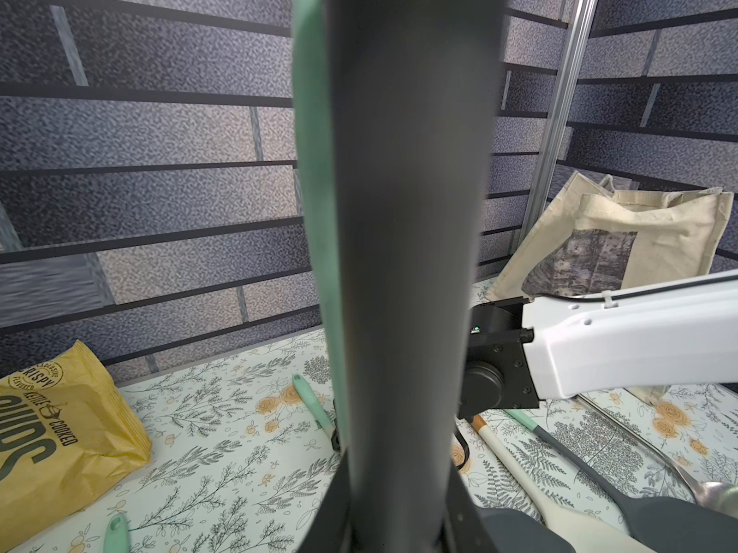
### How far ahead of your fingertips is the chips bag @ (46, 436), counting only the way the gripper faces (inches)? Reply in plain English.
Projected onto the approach axis, the distance from the fingertips to the chips bag @ (46, 436) comes to 6.2 in.

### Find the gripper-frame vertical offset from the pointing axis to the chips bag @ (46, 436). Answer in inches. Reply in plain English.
For the arm to point straight at the chips bag @ (46, 436), its up/down shift in the gripper's frame is 7.9 in down.

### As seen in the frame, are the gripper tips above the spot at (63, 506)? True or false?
True.

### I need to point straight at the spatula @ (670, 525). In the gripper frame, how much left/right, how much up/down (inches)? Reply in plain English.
To line the gripper up with the spatula @ (670, 525) in its own frame, it should move 11.9 in right and 11.4 in down.

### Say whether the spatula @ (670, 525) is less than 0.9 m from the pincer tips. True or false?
true

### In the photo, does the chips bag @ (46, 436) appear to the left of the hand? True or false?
true

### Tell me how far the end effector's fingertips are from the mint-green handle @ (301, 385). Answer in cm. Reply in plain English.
The straight-line distance between the gripper tips and the mint-green handle @ (301, 385) is 43.0 cm.

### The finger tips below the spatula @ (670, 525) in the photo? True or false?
False.

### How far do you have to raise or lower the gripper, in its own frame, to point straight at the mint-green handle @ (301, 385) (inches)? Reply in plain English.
In gripper coordinates, the vertical correction needed to align with the mint-green handle @ (301, 385) is 10.8 in down.

